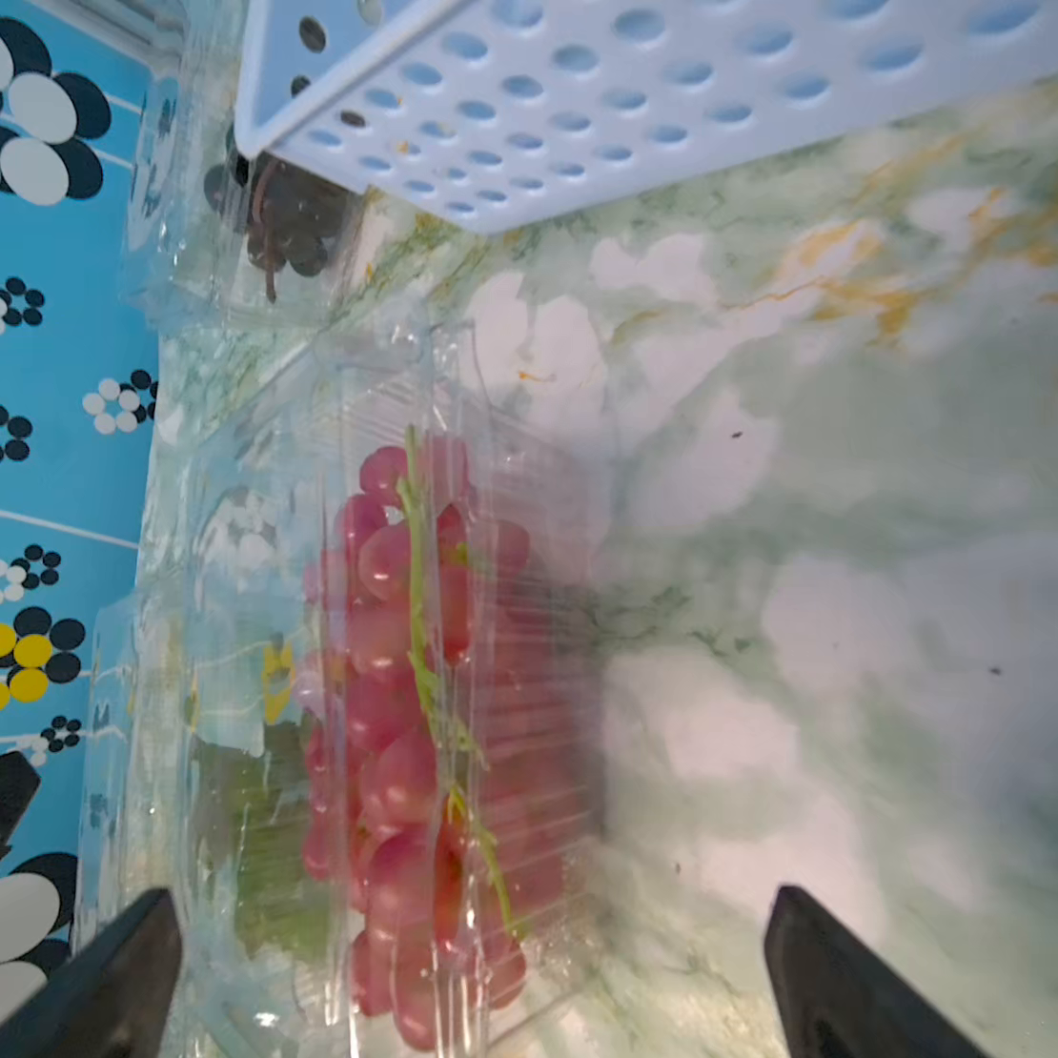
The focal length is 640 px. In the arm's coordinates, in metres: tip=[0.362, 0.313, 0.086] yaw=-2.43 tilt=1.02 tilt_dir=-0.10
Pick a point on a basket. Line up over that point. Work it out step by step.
Basket: at (511, 112)
Going straight down, the gripper lands at: (707, 851)
Offset right in the image ≈ -0.004 m
Offset up in the image ≈ 0.147 m
Image right, in the arm's axes = (cos(yaw), sin(yaw)) = (cos(-2.43), sin(-2.43)) = (-0.757, -0.653)
Image up, in the arm's axes = (-sin(yaw), cos(yaw)) = (0.653, -0.757)
Move = offset right × image right + offset up × image up = -0.004 × (-0.757, -0.653) + 0.147 × (0.653, -0.757) = (0.099, -0.109) m
New position = tip + move = (0.362, 0.313) + (0.099, -0.109) = (0.461, 0.204) m
Distance to move = √(0.099² + (-0.109)²) = 0.147 m
Lined up already (within 0.02 m)? 0.147 ≥ 0.02, so no
